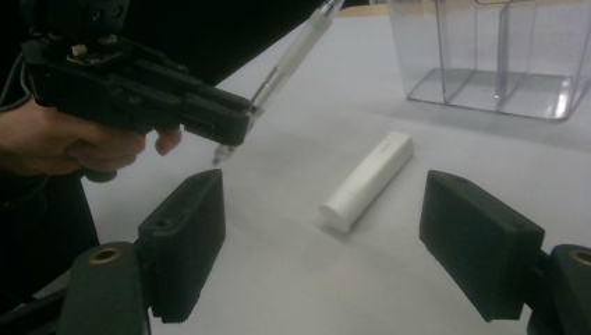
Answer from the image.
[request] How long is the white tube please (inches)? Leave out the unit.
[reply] 4
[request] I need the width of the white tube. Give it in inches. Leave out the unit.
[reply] 1
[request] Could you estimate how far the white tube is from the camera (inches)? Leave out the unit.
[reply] 8
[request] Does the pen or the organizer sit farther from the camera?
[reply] organizer
